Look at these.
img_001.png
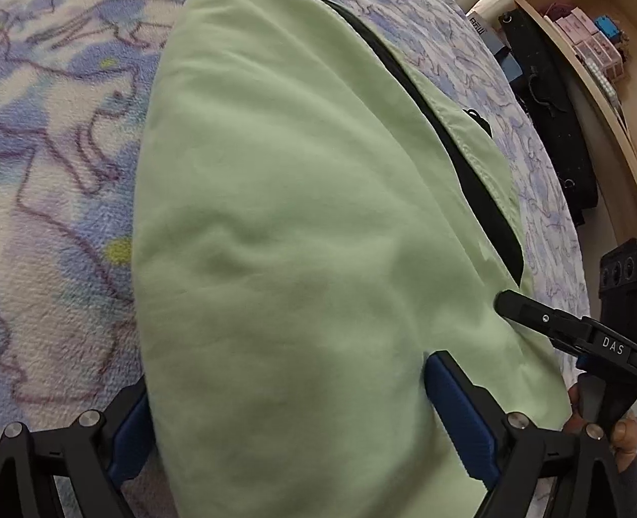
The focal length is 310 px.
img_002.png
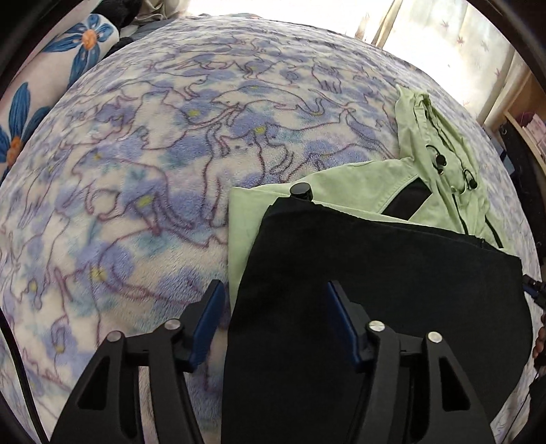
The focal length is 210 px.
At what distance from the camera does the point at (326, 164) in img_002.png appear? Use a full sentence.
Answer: From where the picture was taken, the point at (326, 164) in img_002.png is about 197 millimetres away.
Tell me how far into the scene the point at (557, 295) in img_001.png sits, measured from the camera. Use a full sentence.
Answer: From the lens, the point at (557, 295) in img_001.png is about 330 millimetres away.
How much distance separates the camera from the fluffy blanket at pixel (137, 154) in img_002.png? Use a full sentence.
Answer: From where the picture was taken, the fluffy blanket at pixel (137, 154) in img_002.png is about 166 millimetres away.
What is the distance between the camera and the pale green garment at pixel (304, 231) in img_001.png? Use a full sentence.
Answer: The pale green garment at pixel (304, 231) in img_001.png lies at roughly 79 millimetres from the camera.
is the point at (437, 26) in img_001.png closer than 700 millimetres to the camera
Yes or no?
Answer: yes
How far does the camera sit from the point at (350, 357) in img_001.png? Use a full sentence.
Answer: The point at (350, 357) in img_001.png is at a depth of 74 millimetres.
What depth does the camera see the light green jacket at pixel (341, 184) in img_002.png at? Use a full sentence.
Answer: The camera's distance to the light green jacket at pixel (341, 184) in img_002.png comes out to 181 millimetres.
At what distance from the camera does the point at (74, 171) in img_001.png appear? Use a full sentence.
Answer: The estimated depth of the point at (74, 171) in img_001.png from the camera is 96 millimetres.
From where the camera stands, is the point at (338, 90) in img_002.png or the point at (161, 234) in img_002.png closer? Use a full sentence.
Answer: Weighing the point at (338, 90) in img_002.png against the point at (161, 234) in img_002.png for camera distance, the nearer is the point at (161, 234) in img_002.png.
